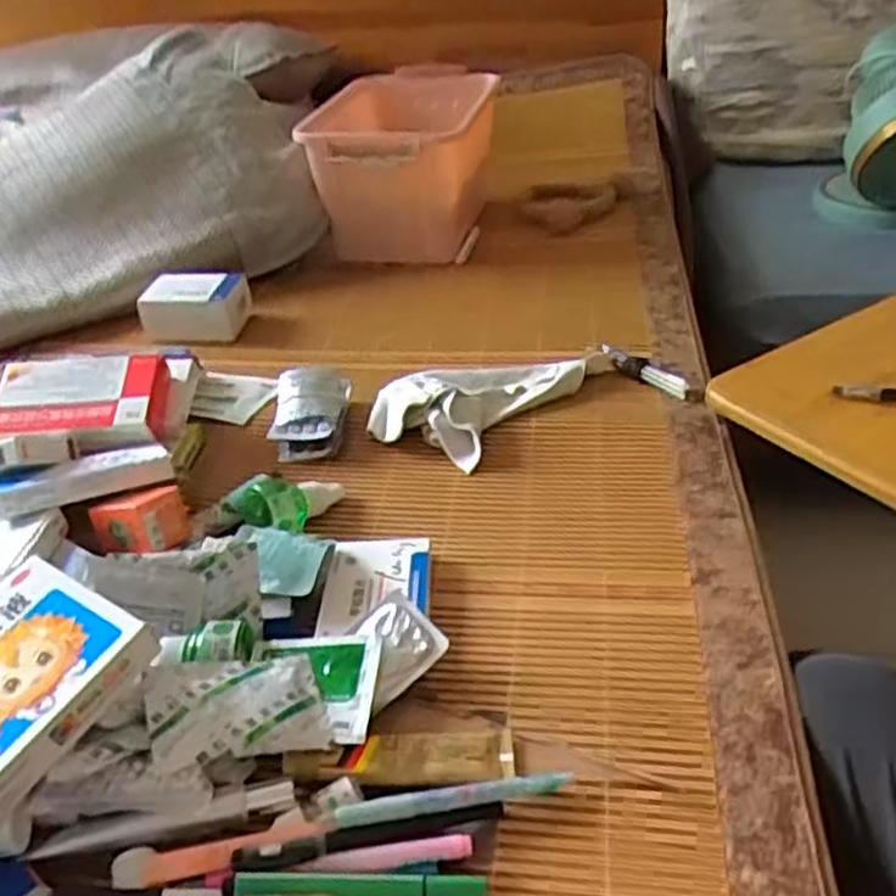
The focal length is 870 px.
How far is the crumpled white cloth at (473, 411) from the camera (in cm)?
80.9
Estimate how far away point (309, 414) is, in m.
0.776
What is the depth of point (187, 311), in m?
0.982
